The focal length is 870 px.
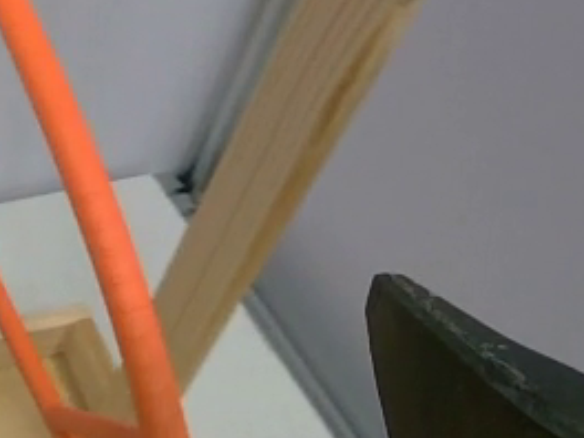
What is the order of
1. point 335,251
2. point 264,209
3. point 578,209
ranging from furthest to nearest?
point 335,251
point 578,209
point 264,209

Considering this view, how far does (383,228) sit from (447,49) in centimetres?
16.6

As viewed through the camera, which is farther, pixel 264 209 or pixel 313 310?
pixel 313 310

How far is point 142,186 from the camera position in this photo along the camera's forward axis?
878 millimetres

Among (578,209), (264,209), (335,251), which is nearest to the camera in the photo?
(264,209)

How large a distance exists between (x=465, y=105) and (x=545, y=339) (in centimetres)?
18.1

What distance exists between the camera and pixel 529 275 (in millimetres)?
663

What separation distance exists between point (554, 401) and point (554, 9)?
55.2 centimetres

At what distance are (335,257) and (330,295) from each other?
0.039 metres

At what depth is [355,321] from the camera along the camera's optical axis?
81.0 cm

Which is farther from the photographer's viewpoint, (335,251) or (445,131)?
(335,251)

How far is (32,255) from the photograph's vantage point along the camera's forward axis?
0.759m

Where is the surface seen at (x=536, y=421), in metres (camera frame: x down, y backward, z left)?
(0.020, -0.092, -0.024)

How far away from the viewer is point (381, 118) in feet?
2.423

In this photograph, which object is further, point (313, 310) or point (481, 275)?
point (313, 310)

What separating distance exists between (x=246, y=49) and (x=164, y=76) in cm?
8.4

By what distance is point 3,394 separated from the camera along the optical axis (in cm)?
64.9

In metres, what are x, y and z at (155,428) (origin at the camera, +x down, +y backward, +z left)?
(0.045, -0.185, 0.030)

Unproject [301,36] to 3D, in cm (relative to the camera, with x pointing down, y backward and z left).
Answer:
(-7.8, -37.4, -0.3)

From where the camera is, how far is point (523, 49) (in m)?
0.628

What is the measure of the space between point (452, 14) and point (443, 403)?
582mm

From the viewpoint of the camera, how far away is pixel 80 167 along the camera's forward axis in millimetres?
184

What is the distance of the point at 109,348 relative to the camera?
69.2 centimetres
